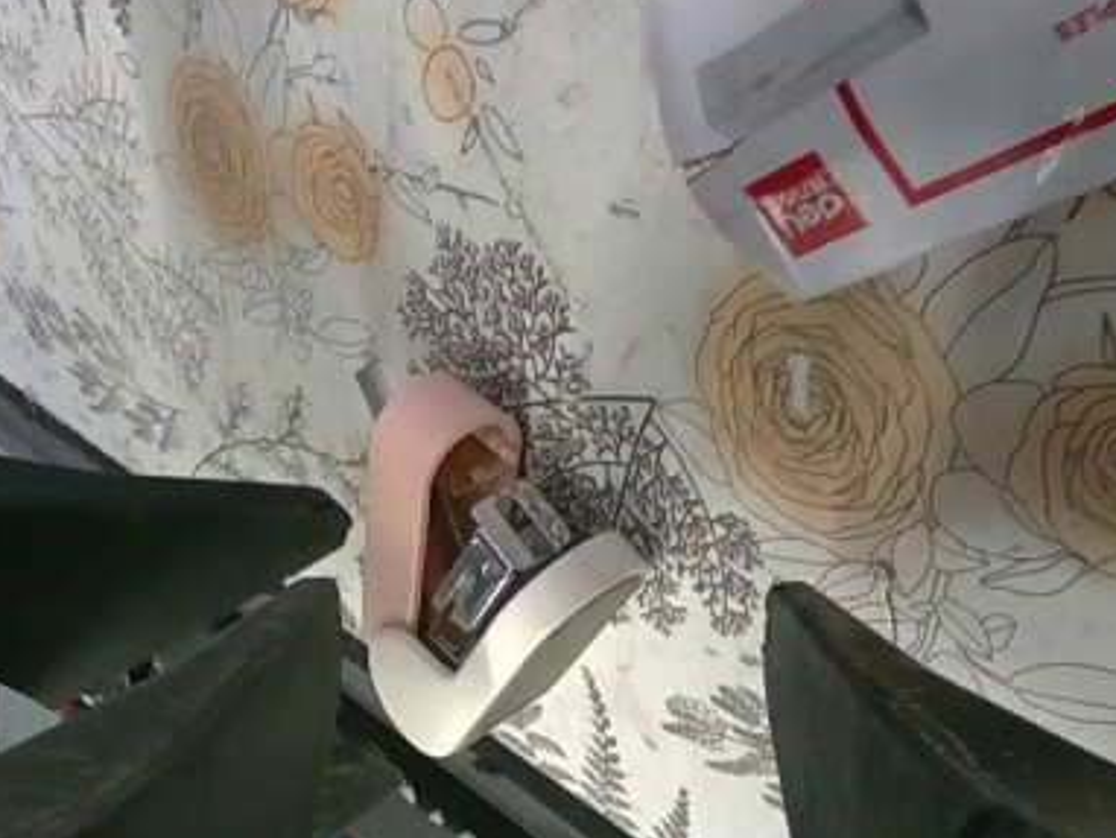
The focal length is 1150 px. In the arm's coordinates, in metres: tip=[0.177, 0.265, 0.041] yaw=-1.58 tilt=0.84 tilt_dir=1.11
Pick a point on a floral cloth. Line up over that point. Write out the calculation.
Floral cloth: at (211, 80)
Where the gripper would land: (727, 500)
Offset right in the picture ≈ -0.132 m
Offset up in the picture ≈ 0.042 m
Picture right, in the arm's axes = (cos(yaw), sin(yaw)) = (cos(-1.58), sin(-1.58)) = (-0.009, -1.000)
Picture up, in the arm's axes = (-sin(yaw), cos(yaw)) = (1.000, -0.009)
Move = offset right * picture right + offset up * picture up = -0.132 * (-0.009, -1.000) + 0.042 * (1.000, -0.009) = (0.043, 0.132) m
Target = tip + move = (0.177, 0.265) + (0.043, 0.132) = (0.220, 0.397) m
Length of the move = sqrt(0.043^2 + 0.132^2) = 0.139 m
Lined up before moving (within 0.02 m)? 0.139 >= 0.02, so no
